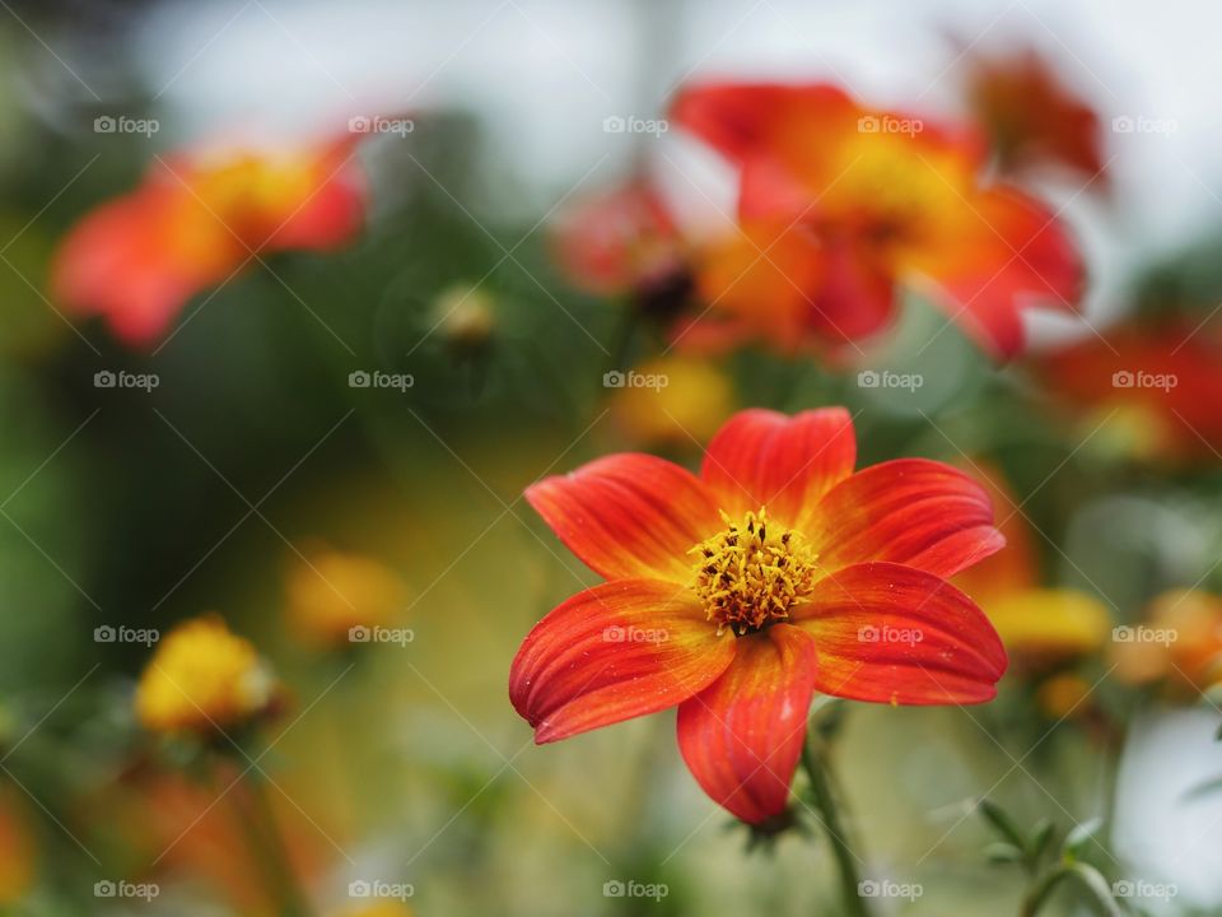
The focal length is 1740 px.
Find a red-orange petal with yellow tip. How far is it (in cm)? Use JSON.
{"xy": [616, 659], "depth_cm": 12.0}
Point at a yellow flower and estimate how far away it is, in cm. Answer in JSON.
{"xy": [203, 680], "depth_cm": 14.9}
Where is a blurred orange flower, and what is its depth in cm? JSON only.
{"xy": [864, 222], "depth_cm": 16.2}
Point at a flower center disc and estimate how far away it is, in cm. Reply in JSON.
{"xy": [752, 573], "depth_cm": 12.7}
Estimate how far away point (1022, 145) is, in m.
0.196
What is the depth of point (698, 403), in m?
0.184
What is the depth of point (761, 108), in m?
0.160
